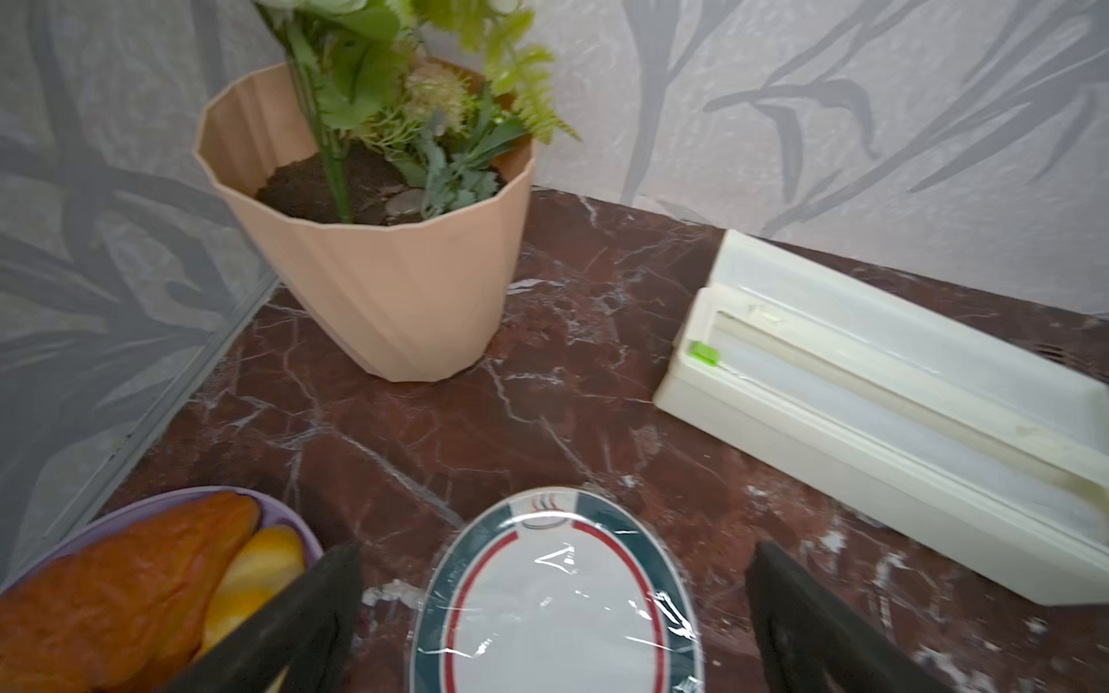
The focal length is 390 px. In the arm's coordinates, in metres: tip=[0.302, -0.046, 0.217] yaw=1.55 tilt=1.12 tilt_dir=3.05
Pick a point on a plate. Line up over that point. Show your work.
Plate: at (560, 607)
Where the gripper would land: (510, 624)
Gap right in the picture ≈ 0.035 m
Gap up in the picture ≈ 0.009 m
Picture right, in the arm's axes = (cos(yaw), sin(yaw)) = (cos(1.55), sin(1.55)) = (0.021, 1.000)
Picture up, in the arm's axes = (-sin(yaw), cos(yaw)) = (-1.000, 0.021)
Move = gap right × picture right + gap up × picture up = 0.035 × (0.021, 1.000) + 0.009 × (-1.000, 0.021) = (-0.008, 0.035) m
New position = tip + move = (0.302, -0.046) + (-0.008, 0.035) = (0.294, -0.011) m
Distance to move = √((-0.008)² + 0.035²) = 0.036 m
Lined up to begin with (within 0.02 m)? 0.036 ≥ 0.02, so no
